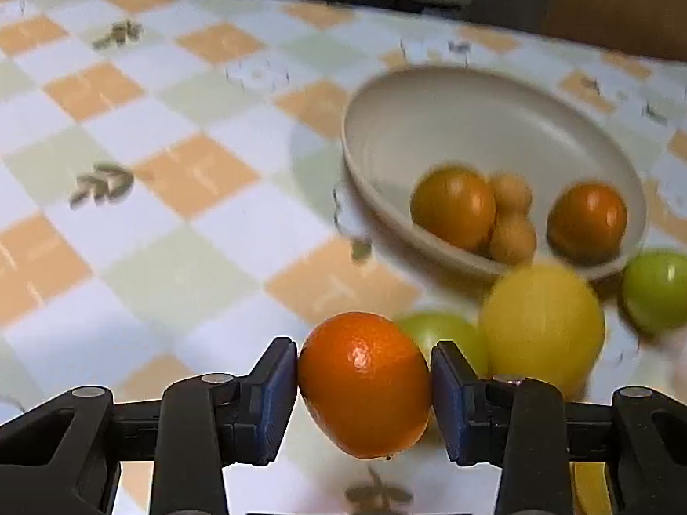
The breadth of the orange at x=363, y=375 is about 3cm.
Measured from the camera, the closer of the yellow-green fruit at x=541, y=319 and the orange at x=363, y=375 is the orange.
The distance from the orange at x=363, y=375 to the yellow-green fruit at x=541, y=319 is 12cm.
